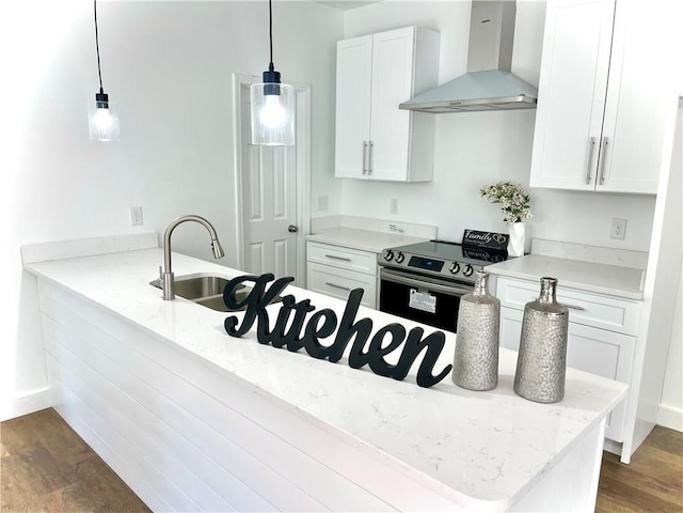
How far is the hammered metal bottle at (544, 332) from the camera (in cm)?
125.2
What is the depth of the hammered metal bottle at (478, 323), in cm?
130.3
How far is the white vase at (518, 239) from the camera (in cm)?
331.6
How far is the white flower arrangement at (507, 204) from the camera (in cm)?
332.8
